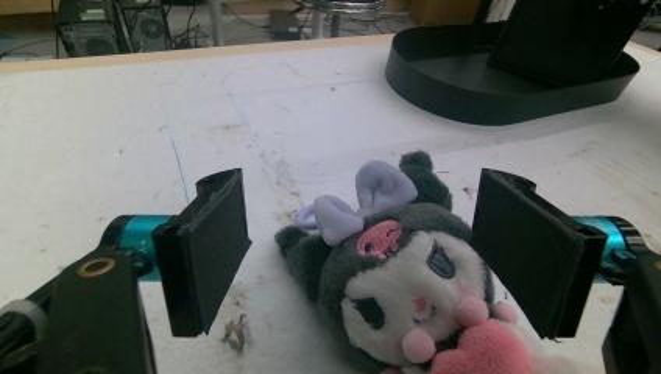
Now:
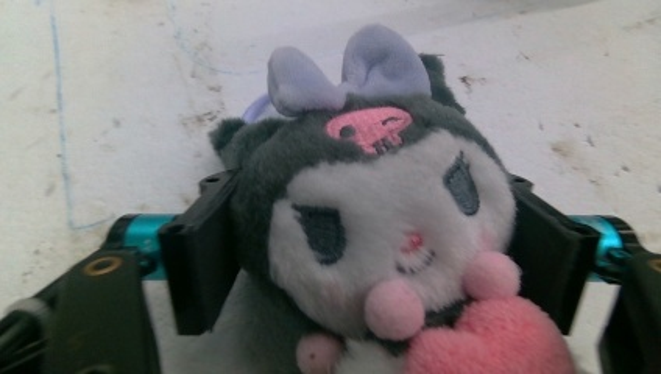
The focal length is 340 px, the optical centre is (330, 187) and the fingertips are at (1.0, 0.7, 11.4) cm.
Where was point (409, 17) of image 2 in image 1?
[421, 145]
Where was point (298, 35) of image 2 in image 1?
[346, 157]
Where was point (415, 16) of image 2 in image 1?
[426, 144]
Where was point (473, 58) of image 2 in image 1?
[469, 174]
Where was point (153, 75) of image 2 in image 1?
[250, 183]
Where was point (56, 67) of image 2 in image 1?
[181, 176]
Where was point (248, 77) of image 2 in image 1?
[317, 185]
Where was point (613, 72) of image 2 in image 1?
[565, 185]
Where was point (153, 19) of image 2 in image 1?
[243, 143]
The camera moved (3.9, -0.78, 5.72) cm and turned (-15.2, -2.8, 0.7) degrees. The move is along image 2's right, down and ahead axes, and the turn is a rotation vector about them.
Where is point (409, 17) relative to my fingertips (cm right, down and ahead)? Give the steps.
In image 1: (421, 145)
Lens distortion: small
Without the rotation = (421, 145) rotated by (15.2, 2.8, -0.7) degrees = (445, 45)
Shift in x = 445 - 409 = 36 px
Pixels from centre = 445 - 330 = 115 px
Depth = (focal length * move right - pixels from centre * move ahead) / shift = (340 * 3.9 - 115 * 5.72) / 36 = (1326 - 657.8) / 36 = 668.2 / 36 = 18.6 cm
Right of the camera = (x - centre x) * depth / focal length = (409 - 330) * 18.6 / 340 = 4.3 cm
Down from the camera = (y - centre y) * depth / focal length = (17 - 187) * 18.6 / 340 = -9.3 cm
From the fingertips = (right, down, depth) - fingertips = (4.3, -9.3, 18.6) - (1.0, 0.7, 11.4) = (3.3, -10.0, 7.2) cm
Between the fingers? no
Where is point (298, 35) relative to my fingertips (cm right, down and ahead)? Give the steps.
In image 1: (346, 157)
Lens distortion: small
Without the rotation = (346, 157) rotated by (15.2, 2.8, -0.7) degrees = (363, 61)
Shift in x = 363 - 298 = 65 px
Pixels from centre = 363 - 330 = 33 px
Depth = (focal length * move right - pixels from centre * move ahead) / shift = (340 * 3.9 - 33 * 5.72) / 65 = (1326 - 188.76) / 65 = 1137.24 / 65 = 17.5 cm
Right of the camera = (x - centre x) * depth / focal length = (298 - 330) * 17.5 / 340 = -1.6 cm
Down from the camera = (y - centre y) * depth / focal length = (35 - 187) * 17.5 / 340 = -7.8 cm
From the fingertips = (right, down, depth) - fingertips = (-1.6, -7.8, 17.5) - (1.0, 0.7, 11.4) = (-2.6, -8.5, 6.1) cm
Between the fingers? no
